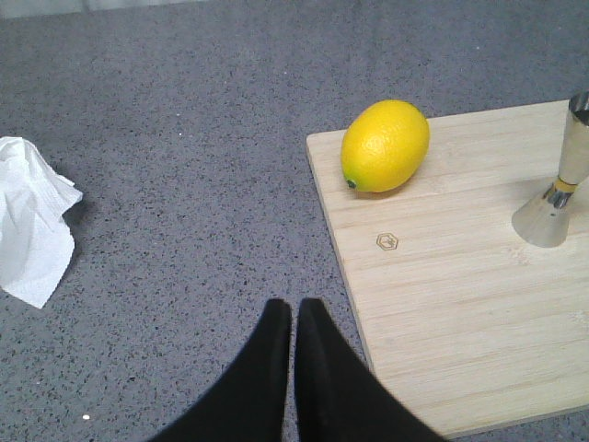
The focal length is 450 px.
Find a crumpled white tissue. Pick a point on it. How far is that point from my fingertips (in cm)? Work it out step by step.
Where the fingertips would meet: pixel (293, 331), depth ≈ 11.6 cm
Crumpled white tissue: pixel (32, 221), depth ≈ 38.3 cm
Ahead = object depth - fingertip depth = 38.3 - 11.6 = 26.7 cm
Right of the fingertips ≈ -21.9 cm
Down from the fingertips ≈ -1.7 cm
Distance = √(ahead² + right² + down²) = √(26.7² + (-21.9)² + (-1.7)²) = 34.6 cm
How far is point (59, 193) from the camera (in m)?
0.385
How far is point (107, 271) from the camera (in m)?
0.372
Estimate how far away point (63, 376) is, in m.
0.318
